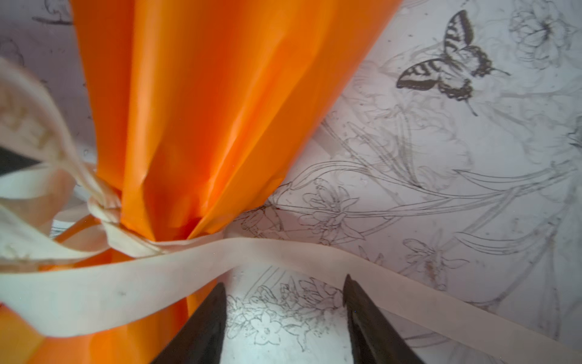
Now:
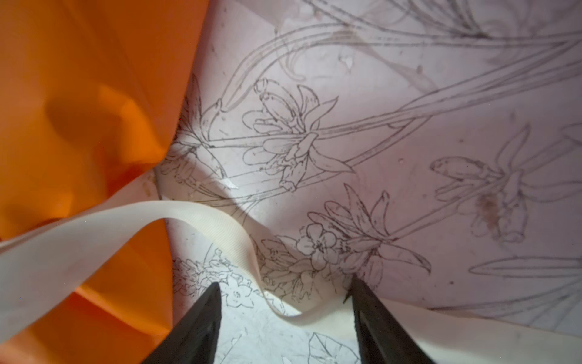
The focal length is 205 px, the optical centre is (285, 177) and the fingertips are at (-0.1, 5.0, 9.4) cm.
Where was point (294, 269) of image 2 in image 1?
[319, 306]
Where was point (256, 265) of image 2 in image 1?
[290, 302]
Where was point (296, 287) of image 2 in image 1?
[319, 322]
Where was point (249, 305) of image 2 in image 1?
[276, 342]
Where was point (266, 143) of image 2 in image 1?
[315, 214]
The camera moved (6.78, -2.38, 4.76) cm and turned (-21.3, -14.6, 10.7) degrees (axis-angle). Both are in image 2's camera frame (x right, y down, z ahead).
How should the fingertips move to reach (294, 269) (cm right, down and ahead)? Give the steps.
In image 1: (319, 306)
Lens distortion: small
With the camera's turn undone = (319, 306) rotated by (21.3, 14.6, -10.7) degrees = (383, 210)
Parallax in x = 383 − 294 = 89 px
Pixels from centre = 383 − 285 = 98 px
Depth = (focal length × move right − pixels from centre × move ahead) ÷ parallax = (205 × 6.78 − 98 × 4.76) ÷ 89 = (1389.9 − 466.48) ÷ 89 = 923.42 ÷ 89 = 10.4 cm
Right of the camera ≈ 0.4 cm
Down from the camera ≈ 4.4 cm
From the fingertips = (right, down, depth) − fingertips = (0.4, 4.4, 10.4) − (-0.1, 5.0, 9.4) = (0.5, -0.6, 1.0) cm
If I closed now, would that point be between the fingertips? maybe
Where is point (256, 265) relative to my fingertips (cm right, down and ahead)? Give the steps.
In image 1: (290, 302)
Lens distortion: small
With the camera's turn undone = (290, 302) rotated by (21.3, 14.6, -10.7) degrees = (354, 210)
Parallax in x = 354 − 256 = 98 px
Pixels from centre = 354 − 285 = 69 px
Depth = (focal length × move right − pixels from centre × move ahead) ÷ parallax = (205 × 6.78 − 69 × 4.76) ÷ 98 = (1389.9 − 328.44) ÷ 98 = 1061.46 ÷ 98 = 10.8 cm
Right of the camera ≈ -1.5 cm
Down from the camera ≈ 4.3 cm
From the fingertips = (right, down, depth) − fingertips = (-1.5, 4.3, 10.8) − (-0.1, 5.0, 9.4) = (-1.4, -0.7, 1.4) cm
If I closed now, would that point be between the fingertips? no
